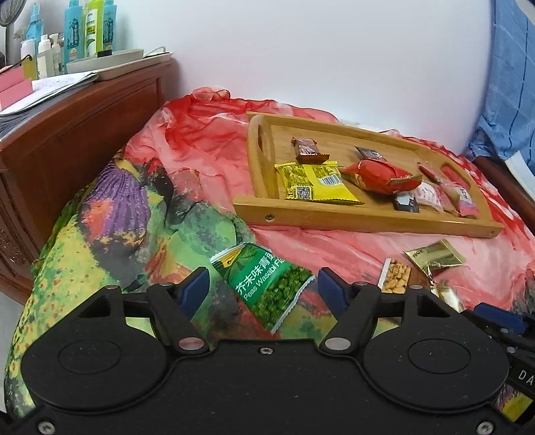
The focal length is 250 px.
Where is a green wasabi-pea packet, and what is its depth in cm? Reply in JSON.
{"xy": [270, 284], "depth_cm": 16.3}
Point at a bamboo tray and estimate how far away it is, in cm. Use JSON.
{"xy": [264, 125], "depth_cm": 36.4}
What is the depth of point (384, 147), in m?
0.42
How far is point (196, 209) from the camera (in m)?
0.23
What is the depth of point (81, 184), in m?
0.28
